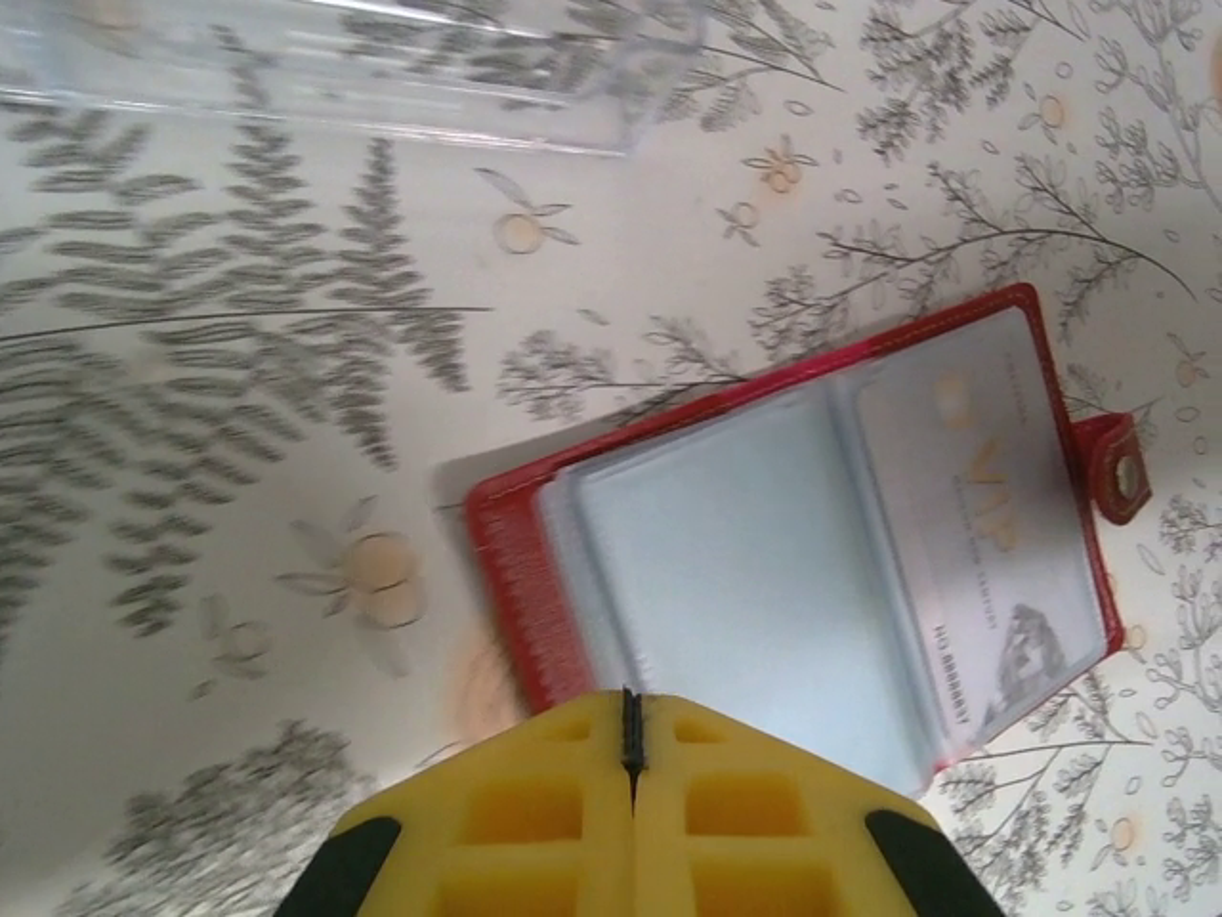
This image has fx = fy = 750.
Query: How wide is the card holder @ [799, 553] where the fingers would close on it?
Result: ~9.9 cm
Query: Where along the depth axis is the card holder @ [799, 553], counting from the camera?
Result: ~15.4 cm
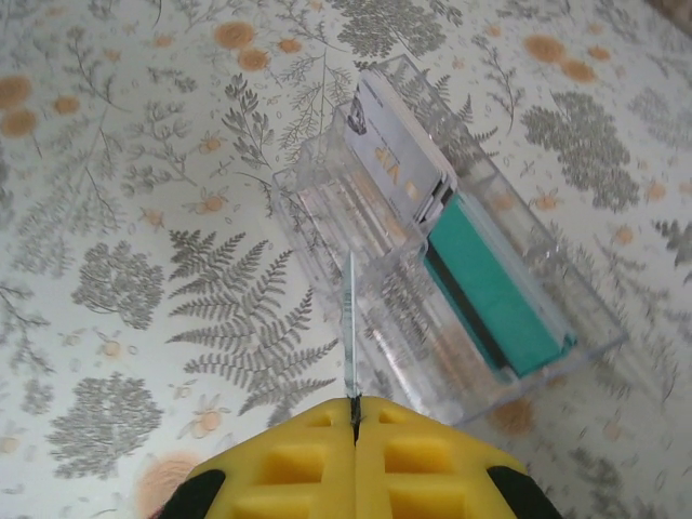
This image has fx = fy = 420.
Query: Where along the depth axis is the teal credit card, counting from the camera?
Result: ~19.8 cm
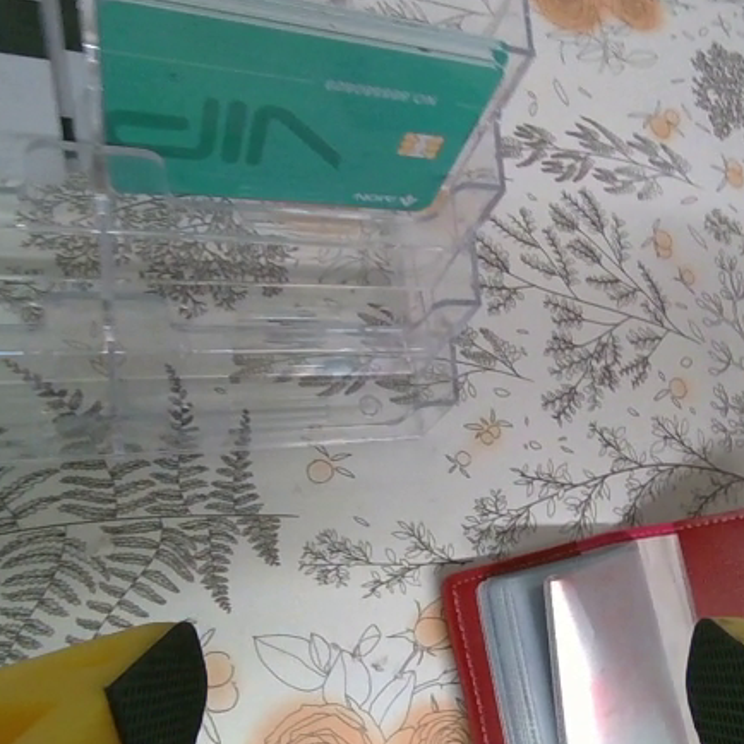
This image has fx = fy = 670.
Query: Where along the depth axis is the green card, counting from the camera?
Result: ~15.2 cm
